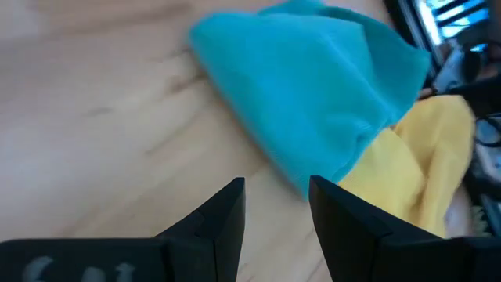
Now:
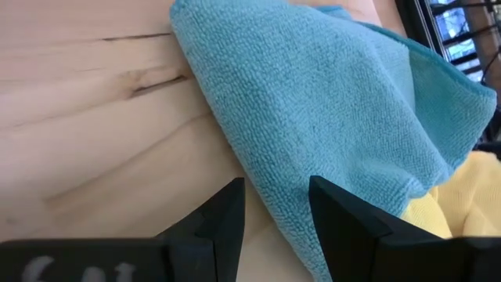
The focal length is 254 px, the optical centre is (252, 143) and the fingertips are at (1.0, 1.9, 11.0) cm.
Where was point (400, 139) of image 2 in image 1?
[354, 97]
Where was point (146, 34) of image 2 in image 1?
[176, 53]
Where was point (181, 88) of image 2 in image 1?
[202, 83]
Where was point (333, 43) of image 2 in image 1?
[293, 40]
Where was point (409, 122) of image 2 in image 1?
[359, 84]
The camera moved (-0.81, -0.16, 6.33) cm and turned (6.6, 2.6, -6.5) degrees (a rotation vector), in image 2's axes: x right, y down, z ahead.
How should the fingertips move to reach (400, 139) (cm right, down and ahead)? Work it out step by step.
Match in image 1: (354, 97)
Lens distortion: small
With the camera's turn undone = (354, 97) rotated by (-6.6, -2.6, 6.5) degrees = (343, 138)
Parallax in x = 343 − 400 = -57 px
Pixels from centre = 343 − 252 = 91 px
Depth = (focal length × move right − pixels from centre × move ahead) / parallax = (254 × (-0.81) − 91 × 6.33) / (-57) = (-205.74 − 576.03) / (-57) = -781.77 / (-57) = 13.7 cm
Right of the camera = (x − centre x) × depth / focal length = (400 − 252) × 13.7 / 254 = 8.0 cm
Down from the camera = (y − centre y) × depth / focal length = (139 − 143) × 13.7 / 254 = -0.2 cm
Offset = (right, down, depth) − fingertips = (8.0, -0.2, 13.7) − (1.0, 1.9, 11.0) = (7.0, -2.1, 2.7) cm
If I closed now, would that point be between the fingertips? no
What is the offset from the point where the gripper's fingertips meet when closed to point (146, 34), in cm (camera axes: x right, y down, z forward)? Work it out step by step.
Match in image 1: (176, 53)
Lens distortion: small
With the camera's turn undone = (176, 53) rotated by (-6.6, -2.6, 6.5) degrees = (175, 75)
Parallax in y = 75 − 34 = 41 px
Pixels from centre = 75 − 143 = -68 px
Depth = (focal length × move down − pixels from centre × move ahead) / parallax = (254 × (-0.16) − (-68) × 6.33) / 41 = (-40.64 − (-430.44)) / 41 = 389.8 / 41 = 9.5 cm
Right of the camera = (x − centre x) × depth / focal length = (146 − 252) × 9.5 / 254 = -4.0 cm
Down from the camera = (y − centre y) × depth / focal length = (34 − 143) × 9.5 / 254 = -4.1 cm
Offset = (right, down, depth) − fingertips = (-4.0, -4.1, 9.5) − (1.0, 1.9, 11.0) = (-5.0, -6.0, -1.5) cm
If I closed now, would that point be between the fingertips? no
